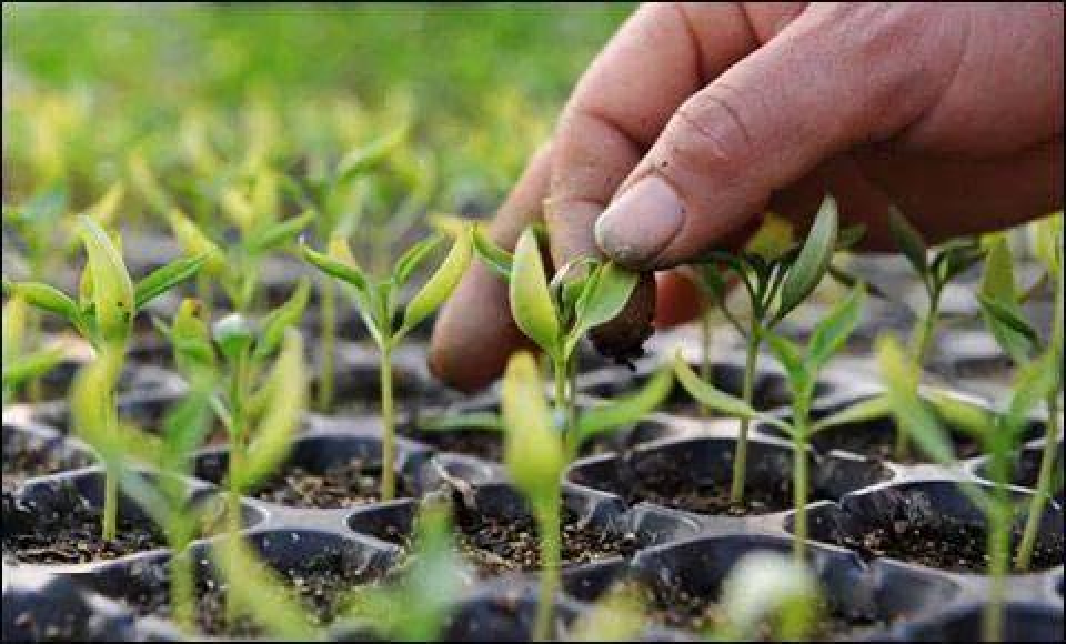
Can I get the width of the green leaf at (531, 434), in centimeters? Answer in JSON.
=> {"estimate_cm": 0.7}
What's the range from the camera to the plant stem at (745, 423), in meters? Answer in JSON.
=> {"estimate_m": 0.467}
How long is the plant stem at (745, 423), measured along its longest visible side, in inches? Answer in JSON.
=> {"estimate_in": 1.3}
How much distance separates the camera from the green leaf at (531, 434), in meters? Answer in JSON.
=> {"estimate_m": 0.348}
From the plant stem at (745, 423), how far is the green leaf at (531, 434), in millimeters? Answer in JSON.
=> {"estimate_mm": 125}
